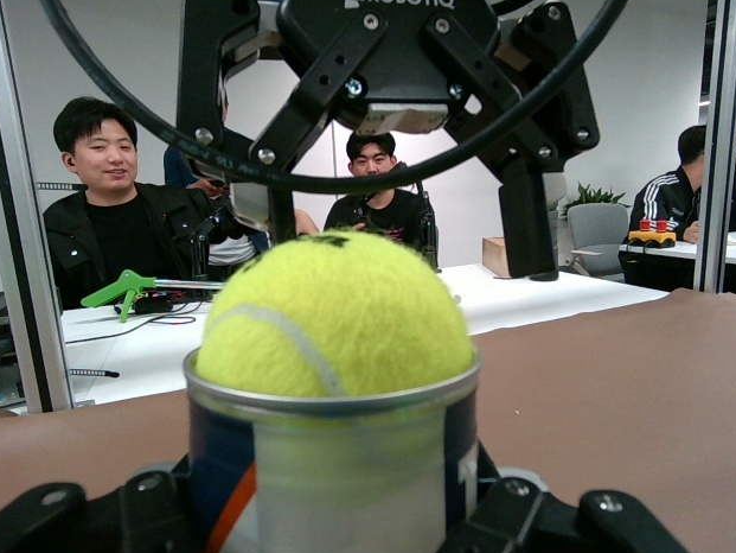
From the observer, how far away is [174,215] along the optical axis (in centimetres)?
144.9

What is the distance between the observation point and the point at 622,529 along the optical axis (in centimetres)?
9.3

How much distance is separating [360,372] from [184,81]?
130mm

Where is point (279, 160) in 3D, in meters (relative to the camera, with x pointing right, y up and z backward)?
(-0.032, 0.041, -0.165)

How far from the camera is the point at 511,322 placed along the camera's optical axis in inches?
34.82

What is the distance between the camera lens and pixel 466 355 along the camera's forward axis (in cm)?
10.0

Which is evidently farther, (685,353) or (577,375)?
(685,353)

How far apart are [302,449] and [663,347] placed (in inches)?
30.37

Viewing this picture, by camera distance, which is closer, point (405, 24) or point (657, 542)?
point (657, 542)

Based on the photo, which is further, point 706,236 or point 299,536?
point 706,236

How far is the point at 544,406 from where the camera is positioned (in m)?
0.53

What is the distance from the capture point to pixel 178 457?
454 millimetres

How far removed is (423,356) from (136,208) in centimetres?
149.9

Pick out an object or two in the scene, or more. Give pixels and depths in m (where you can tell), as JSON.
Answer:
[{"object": "yellow tennis ball", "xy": [337, 311], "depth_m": 0.088}, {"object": "upright clear can", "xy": [337, 465]}]

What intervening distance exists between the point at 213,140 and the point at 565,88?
0.461 feet

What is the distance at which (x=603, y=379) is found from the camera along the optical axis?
0.59 meters

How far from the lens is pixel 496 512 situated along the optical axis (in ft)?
0.32

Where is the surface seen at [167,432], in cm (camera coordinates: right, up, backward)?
(-21.8, -17.0, -49.9)
